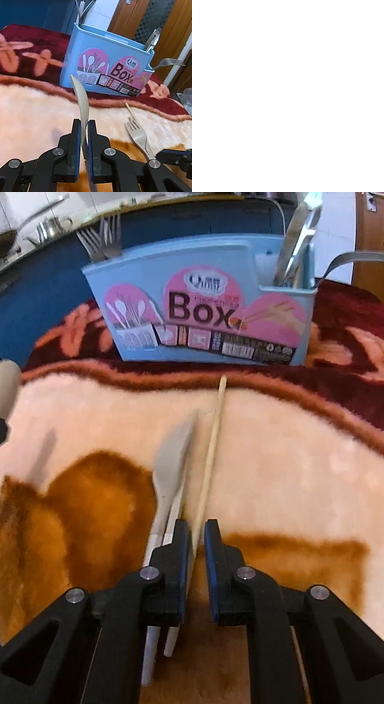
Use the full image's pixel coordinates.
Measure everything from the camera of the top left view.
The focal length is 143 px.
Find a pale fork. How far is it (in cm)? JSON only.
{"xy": [137, 136], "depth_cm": 20.3}
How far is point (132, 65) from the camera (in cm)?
25.7
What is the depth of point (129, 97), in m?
0.303
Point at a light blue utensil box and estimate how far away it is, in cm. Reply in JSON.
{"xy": [107, 58], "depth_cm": 23.6}
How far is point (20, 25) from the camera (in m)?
0.446
